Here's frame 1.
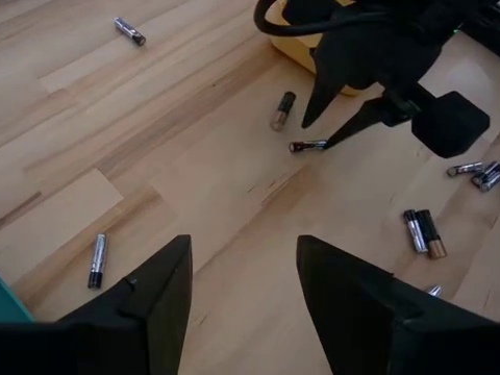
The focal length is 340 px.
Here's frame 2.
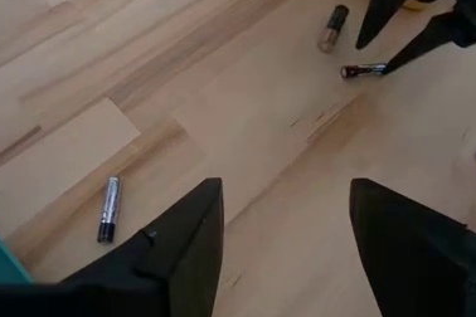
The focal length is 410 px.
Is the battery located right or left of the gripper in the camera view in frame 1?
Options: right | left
left
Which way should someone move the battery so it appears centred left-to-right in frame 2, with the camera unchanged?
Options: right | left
right
